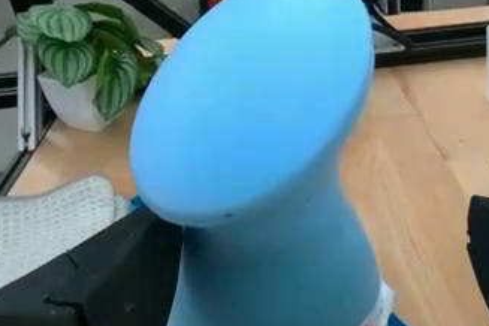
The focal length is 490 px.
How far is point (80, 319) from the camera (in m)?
0.060
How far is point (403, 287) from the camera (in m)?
0.334
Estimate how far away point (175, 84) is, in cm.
10.2
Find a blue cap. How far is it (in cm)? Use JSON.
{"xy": [256, 144], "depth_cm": 8.3}
